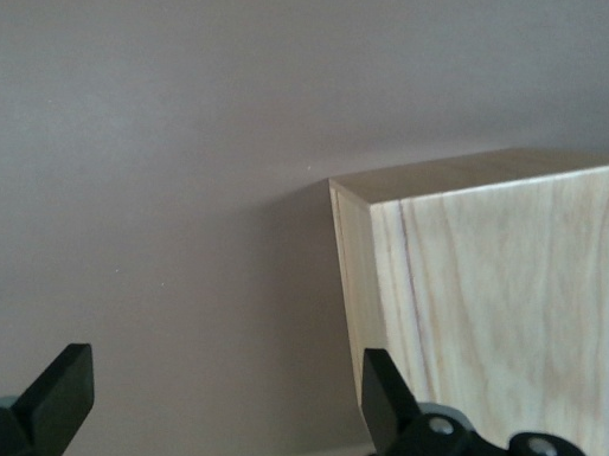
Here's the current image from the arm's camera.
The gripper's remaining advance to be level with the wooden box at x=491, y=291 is 26.4 cm.
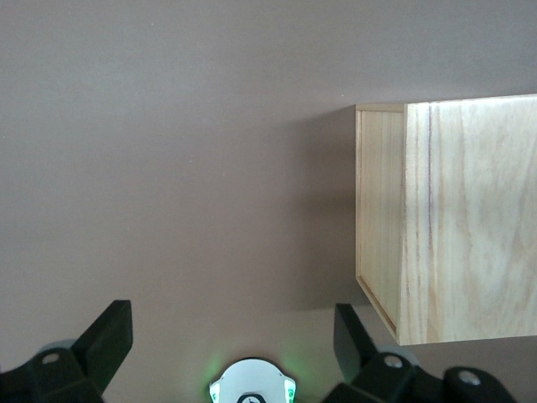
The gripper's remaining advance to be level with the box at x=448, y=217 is 29.0 cm.
